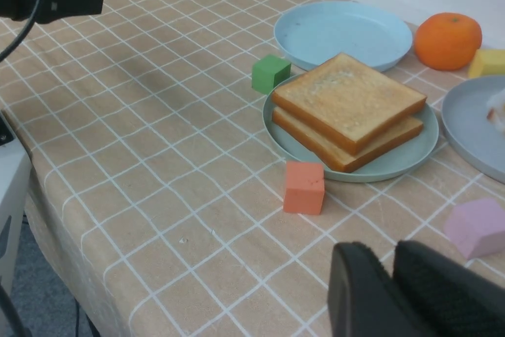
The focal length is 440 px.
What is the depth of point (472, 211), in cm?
37.6
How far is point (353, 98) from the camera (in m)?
0.47
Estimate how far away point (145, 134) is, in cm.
52.0
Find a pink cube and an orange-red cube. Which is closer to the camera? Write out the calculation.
Pink cube: at (475, 226), depth ~ 36.5 cm
Orange-red cube: at (303, 187), depth ~ 40.4 cm
Compare the depths: 36.5 < 40.4
Answer: pink cube
